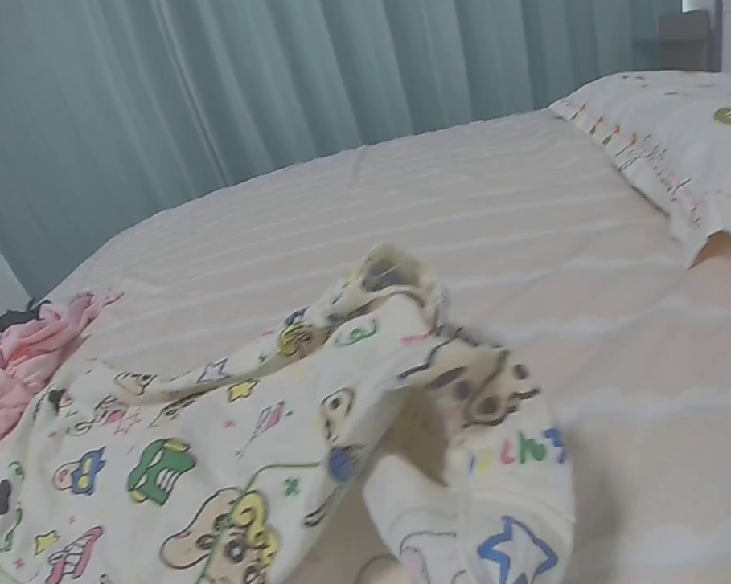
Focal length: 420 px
Input: Length of the straight line joining point (147, 484) and point (395, 383)?
(1) 54 centimeters
(2) 12 centimeters
(3) 19 centimeters
(4) 32 centimeters
Output: (3)
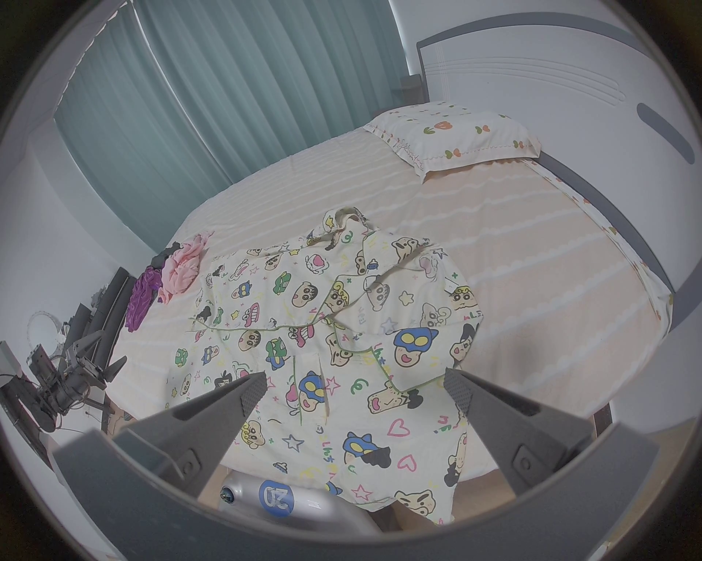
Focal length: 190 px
Input: Length of the straight line joining point (397, 301) and point (467, 387)?
(1) 39 centimeters
(2) 18 centimeters
(3) 8 centimeters
(4) 86 centimeters
Output: (2)
